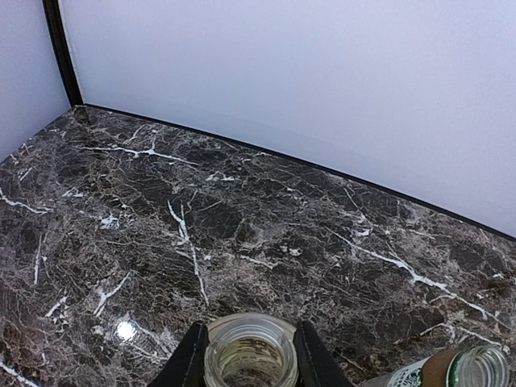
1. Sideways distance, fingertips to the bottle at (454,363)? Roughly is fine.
118 mm right
